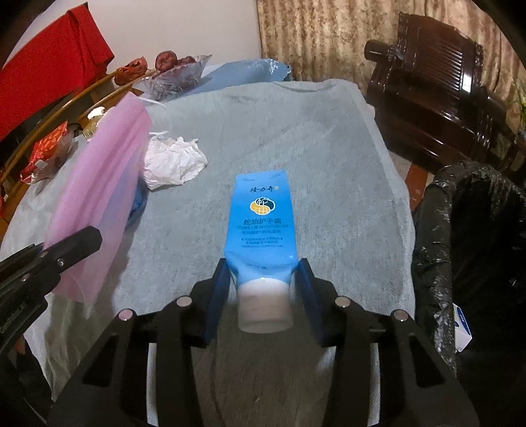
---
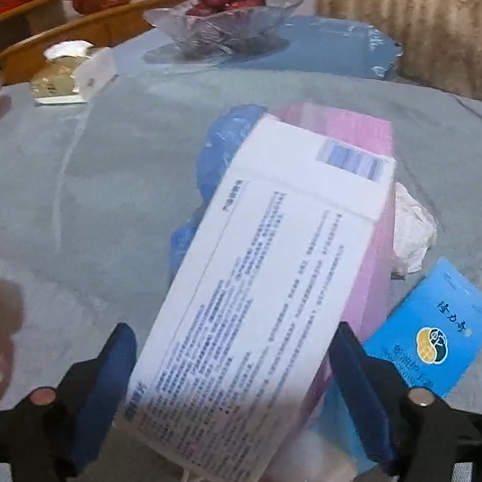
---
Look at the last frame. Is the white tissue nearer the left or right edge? right
